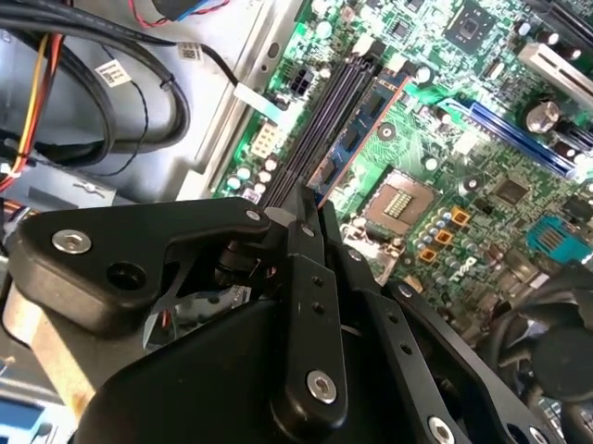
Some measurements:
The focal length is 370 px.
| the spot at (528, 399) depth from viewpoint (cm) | 22 |
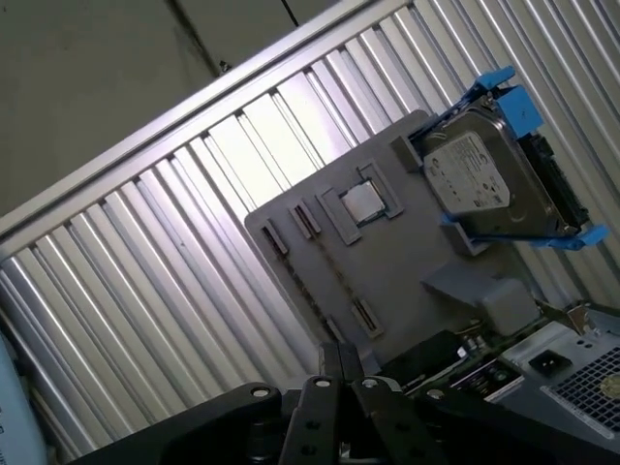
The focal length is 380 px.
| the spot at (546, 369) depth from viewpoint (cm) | 34 |
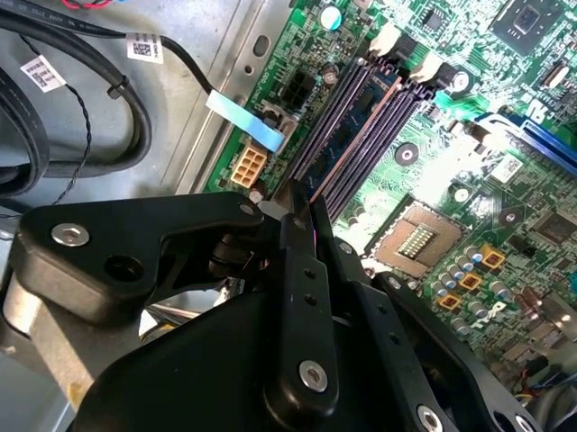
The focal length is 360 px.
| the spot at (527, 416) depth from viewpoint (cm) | 8 |
